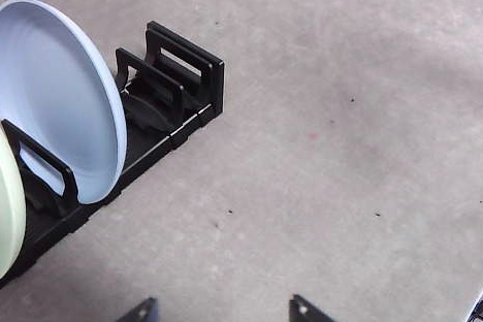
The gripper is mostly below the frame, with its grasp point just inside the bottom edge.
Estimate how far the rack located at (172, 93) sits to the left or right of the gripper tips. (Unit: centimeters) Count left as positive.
5.8

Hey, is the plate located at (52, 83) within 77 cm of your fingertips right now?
Yes.

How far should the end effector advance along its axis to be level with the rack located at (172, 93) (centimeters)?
43.9

